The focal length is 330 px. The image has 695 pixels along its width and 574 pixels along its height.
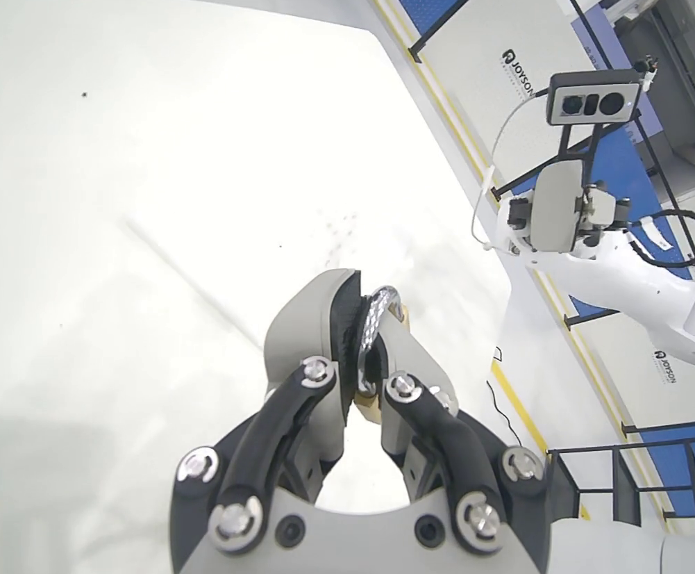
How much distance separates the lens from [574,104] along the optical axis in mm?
262

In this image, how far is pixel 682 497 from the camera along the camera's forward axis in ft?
11.313

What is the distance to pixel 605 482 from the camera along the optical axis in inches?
100.04

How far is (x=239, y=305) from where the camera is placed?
26.4 centimetres

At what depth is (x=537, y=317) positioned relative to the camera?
9.298 ft

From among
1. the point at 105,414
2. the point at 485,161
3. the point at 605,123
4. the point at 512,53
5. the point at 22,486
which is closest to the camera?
the point at 22,486

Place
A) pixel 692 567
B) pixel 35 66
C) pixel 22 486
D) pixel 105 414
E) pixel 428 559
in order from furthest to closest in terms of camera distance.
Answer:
pixel 692 567 > pixel 35 66 > pixel 105 414 > pixel 22 486 > pixel 428 559

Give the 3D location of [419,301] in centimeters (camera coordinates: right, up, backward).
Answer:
(9.8, -2.0, -44.8)

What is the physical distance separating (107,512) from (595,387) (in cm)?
452.8

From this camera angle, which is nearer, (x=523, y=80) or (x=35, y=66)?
(x=35, y=66)

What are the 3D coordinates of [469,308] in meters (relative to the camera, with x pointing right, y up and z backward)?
(0.207, -0.037, -0.552)

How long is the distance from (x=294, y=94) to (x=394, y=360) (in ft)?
1.292

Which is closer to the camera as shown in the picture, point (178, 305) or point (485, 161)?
point (178, 305)

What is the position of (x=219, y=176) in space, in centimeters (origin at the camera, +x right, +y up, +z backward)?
(-10.8, 9.4, -29.1)

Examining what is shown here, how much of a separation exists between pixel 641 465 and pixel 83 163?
5145 mm

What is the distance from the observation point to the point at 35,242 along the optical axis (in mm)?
191

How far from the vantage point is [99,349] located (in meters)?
0.195

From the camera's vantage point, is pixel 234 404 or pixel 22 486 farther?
pixel 234 404

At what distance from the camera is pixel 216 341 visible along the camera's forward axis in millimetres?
243

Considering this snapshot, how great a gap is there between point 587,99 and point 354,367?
301 millimetres

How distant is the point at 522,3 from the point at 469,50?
0.471m

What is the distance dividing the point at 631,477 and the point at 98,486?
269.5 cm

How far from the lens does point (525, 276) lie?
2.932m
